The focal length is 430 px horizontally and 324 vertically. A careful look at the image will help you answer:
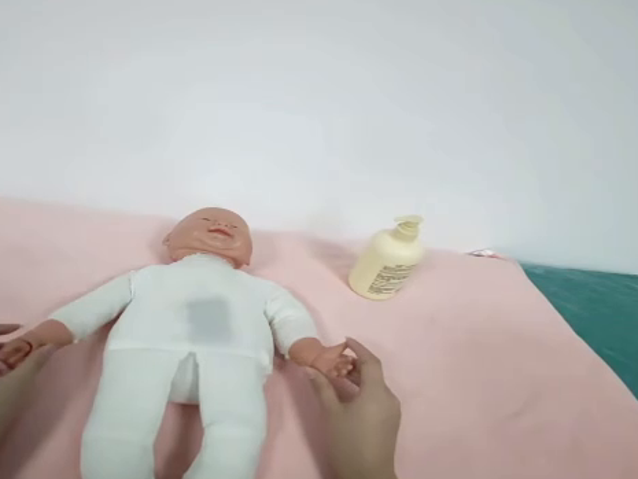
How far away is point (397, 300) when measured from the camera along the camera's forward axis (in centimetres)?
65.4

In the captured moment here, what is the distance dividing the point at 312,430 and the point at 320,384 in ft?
0.16

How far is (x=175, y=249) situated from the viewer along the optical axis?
0.54 m

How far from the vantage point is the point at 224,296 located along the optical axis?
47.1 cm

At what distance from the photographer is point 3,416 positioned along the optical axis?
1.047 ft

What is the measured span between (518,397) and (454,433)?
4.53 inches

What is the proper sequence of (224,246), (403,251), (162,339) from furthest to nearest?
(403,251) > (224,246) > (162,339)

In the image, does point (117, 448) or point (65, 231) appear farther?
point (65, 231)

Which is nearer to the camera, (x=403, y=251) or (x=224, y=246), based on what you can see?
(x=224, y=246)

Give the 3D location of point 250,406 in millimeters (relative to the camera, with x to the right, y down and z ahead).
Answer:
(-60, 185, 377)

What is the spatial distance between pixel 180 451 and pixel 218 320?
5.67 inches

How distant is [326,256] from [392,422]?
0.38 meters

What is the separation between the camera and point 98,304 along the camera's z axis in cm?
43.2

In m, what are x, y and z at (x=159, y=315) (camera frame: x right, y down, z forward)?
(-0.159, 0.100, 0.425)

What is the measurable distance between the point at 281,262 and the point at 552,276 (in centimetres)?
53.5

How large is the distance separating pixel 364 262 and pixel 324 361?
22.0 cm

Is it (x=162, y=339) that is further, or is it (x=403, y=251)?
(x=403, y=251)

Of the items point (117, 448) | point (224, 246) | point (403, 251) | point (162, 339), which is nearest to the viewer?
point (117, 448)

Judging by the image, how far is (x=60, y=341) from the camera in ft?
1.28

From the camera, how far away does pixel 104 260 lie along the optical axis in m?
0.57

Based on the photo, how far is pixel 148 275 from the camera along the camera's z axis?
0.49m

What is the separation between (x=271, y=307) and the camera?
0.51 meters

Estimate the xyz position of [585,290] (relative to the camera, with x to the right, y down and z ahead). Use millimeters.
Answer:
(469, 116, 847)
